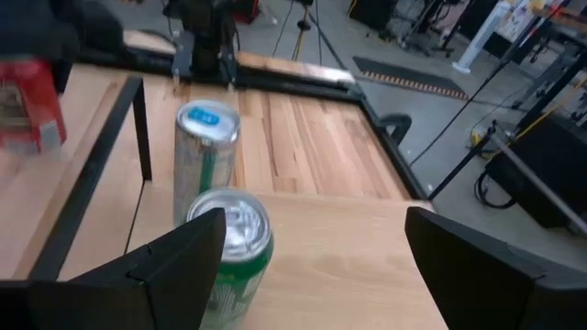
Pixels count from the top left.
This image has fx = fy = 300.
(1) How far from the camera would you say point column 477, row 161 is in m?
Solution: Approximately 2.412 m.
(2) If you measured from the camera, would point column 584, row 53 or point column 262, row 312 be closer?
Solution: Point column 262, row 312.
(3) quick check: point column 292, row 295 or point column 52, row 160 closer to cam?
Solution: Point column 292, row 295.
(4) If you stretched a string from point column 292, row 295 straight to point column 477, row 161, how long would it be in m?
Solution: Approximately 2.607 m.
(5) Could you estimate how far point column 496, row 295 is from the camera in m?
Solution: Approximately 0.066 m.
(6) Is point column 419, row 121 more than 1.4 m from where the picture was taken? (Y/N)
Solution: Y.
